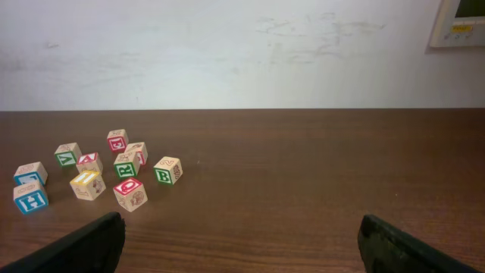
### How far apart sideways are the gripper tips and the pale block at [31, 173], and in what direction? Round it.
left: 33 centimetres

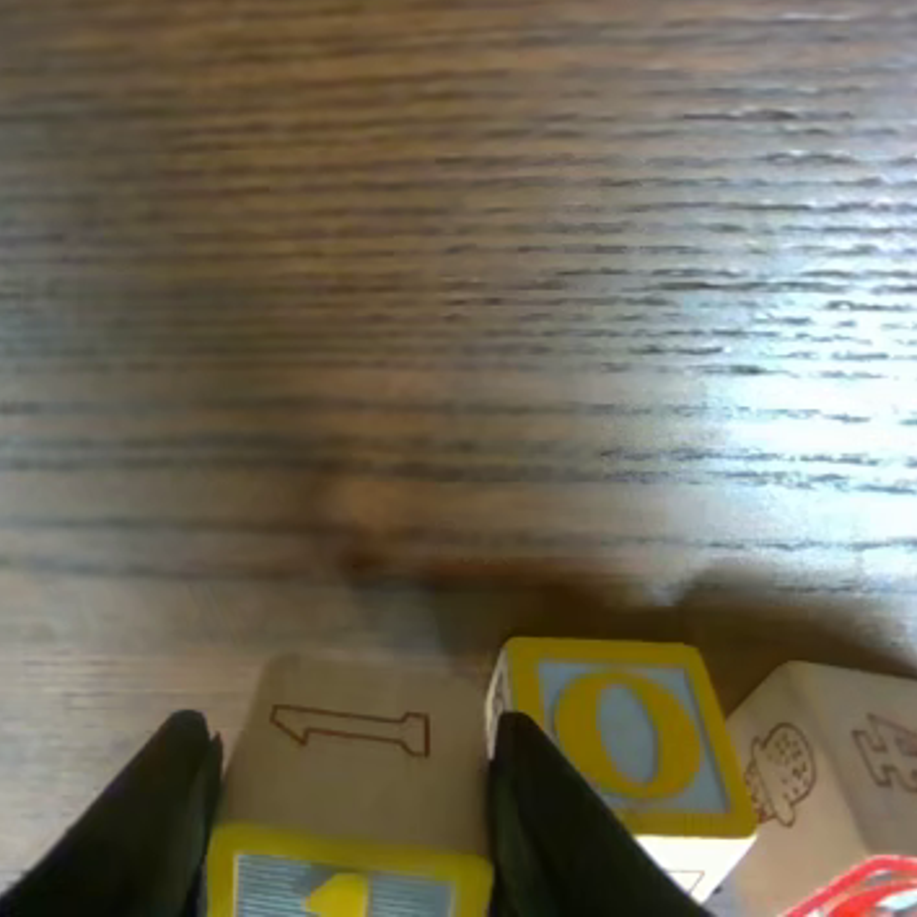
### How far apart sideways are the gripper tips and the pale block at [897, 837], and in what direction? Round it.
right: 7 centimetres

